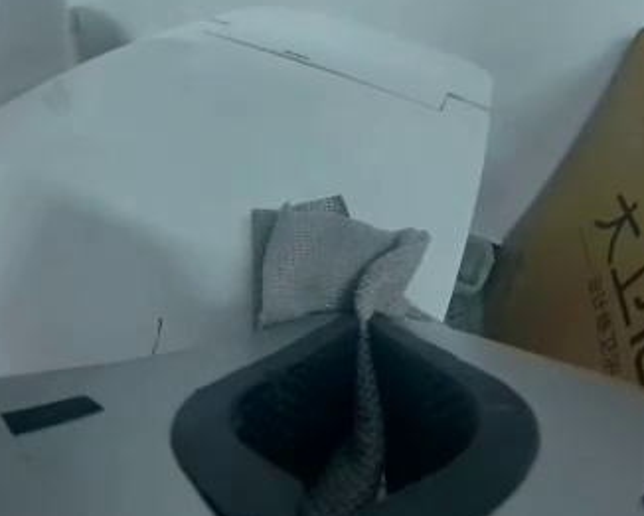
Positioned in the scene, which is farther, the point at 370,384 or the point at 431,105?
the point at 431,105

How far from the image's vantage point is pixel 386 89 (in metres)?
0.254

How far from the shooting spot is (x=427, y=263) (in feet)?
0.509

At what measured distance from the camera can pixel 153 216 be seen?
15.7cm

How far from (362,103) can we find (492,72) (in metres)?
0.374

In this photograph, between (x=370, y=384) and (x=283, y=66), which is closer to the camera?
(x=370, y=384)

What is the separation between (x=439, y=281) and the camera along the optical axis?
150 mm

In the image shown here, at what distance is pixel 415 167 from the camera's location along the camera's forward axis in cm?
19.6

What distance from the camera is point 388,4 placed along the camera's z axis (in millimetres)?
393

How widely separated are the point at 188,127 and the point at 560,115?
1.992 ft

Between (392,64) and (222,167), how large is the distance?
0.805 feet

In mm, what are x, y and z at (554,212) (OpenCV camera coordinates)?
(439, -62, 470)

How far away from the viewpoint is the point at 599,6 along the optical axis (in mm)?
235

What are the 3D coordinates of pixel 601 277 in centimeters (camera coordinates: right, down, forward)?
(35.3, 5.1, 30.1)

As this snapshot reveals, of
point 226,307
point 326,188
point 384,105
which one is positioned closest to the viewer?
point 226,307

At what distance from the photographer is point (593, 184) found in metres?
0.352

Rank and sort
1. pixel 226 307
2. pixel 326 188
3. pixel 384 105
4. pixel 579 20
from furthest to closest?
pixel 579 20 > pixel 384 105 > pixel 326 188 > pixel 226 307

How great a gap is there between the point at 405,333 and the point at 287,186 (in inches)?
4.42

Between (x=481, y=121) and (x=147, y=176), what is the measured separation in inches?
11.15

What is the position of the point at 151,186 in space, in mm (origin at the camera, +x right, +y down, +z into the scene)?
(-103, -37, 167)

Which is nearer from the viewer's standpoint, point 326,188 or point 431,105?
point 326,188

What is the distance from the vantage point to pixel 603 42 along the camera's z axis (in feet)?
0.898

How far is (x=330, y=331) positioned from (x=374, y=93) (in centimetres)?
22.9
